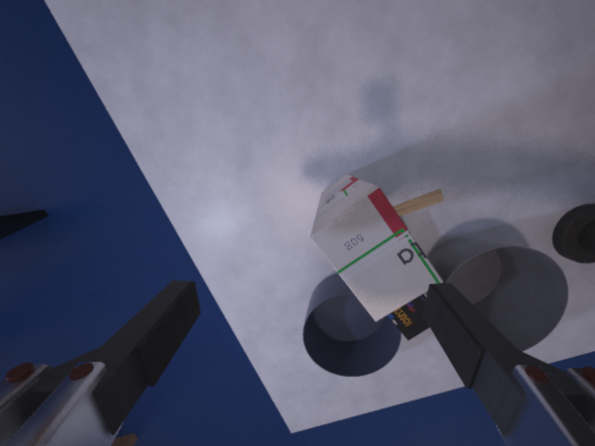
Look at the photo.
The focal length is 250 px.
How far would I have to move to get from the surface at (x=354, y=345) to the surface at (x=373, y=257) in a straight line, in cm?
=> 35.1
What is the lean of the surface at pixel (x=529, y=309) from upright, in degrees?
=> 9
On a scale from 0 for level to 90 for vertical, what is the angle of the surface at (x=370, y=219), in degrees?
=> 0
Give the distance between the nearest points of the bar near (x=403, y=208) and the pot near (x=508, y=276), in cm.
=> 6.3
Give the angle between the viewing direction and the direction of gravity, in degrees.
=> 14
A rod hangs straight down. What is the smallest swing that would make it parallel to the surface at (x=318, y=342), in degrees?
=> 3
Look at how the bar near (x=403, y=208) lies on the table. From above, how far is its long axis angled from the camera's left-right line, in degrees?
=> 23
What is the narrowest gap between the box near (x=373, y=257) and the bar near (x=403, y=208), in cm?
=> 3.4
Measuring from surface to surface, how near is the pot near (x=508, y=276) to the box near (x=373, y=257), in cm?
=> 10.4
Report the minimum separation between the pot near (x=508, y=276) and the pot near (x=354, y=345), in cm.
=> 4.8
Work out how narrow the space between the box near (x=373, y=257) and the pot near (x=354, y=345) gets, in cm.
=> 7.4
